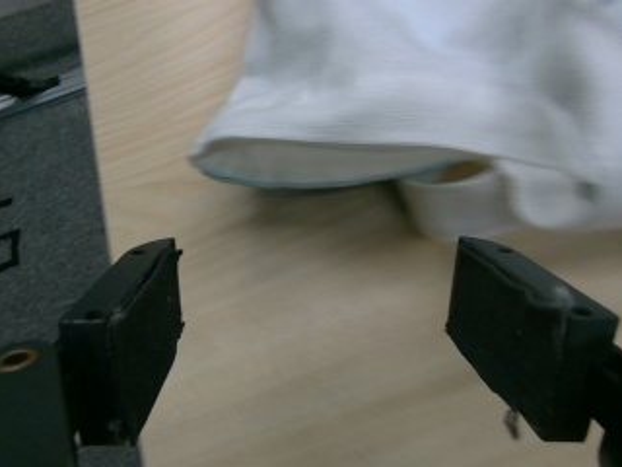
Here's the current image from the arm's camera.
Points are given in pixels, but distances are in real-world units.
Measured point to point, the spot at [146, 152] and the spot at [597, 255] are 8in apart.
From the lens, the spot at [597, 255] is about 6in away.
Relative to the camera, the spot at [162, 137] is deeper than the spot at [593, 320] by 5in.
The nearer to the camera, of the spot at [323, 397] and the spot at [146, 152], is the spot at [323, 397].
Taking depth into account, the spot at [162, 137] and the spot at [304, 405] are 6in apart.
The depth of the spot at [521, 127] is 6in.
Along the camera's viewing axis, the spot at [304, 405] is 6in out.
